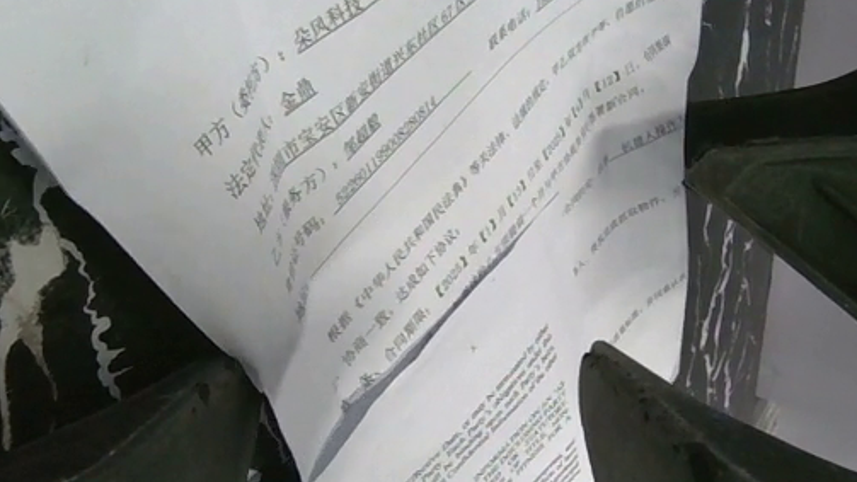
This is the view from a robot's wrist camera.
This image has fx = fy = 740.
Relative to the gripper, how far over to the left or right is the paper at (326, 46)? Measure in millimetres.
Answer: left 18 millimetres
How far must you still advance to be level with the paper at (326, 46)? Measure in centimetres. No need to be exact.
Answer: about 4 centimetres
